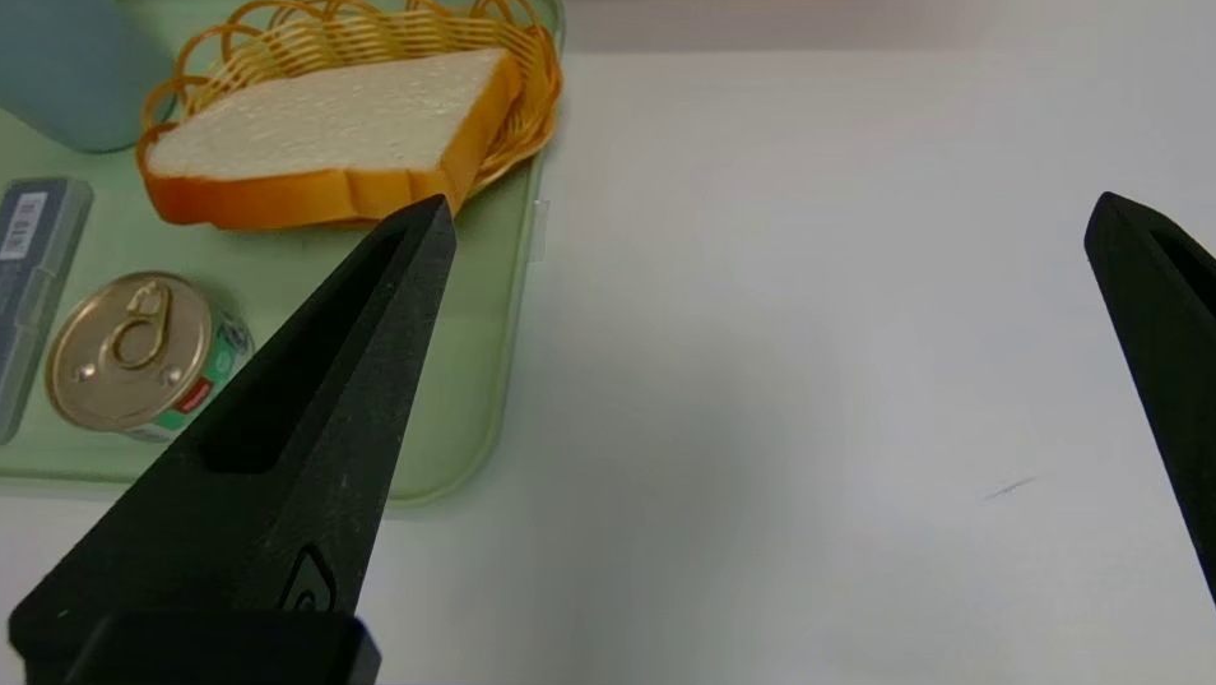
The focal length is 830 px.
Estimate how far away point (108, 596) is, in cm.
6.0
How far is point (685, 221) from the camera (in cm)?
36.8
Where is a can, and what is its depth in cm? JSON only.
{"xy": [148, 351], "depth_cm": 32.2}
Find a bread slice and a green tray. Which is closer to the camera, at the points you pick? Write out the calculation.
Bread slice: at (335, 144), depth ~ 30.3 cm
Green tray: at (256, 268), depth ~ 37.4 cm
Depths: 30.3 < 37.4
Closer: bread slice
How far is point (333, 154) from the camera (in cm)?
29.6
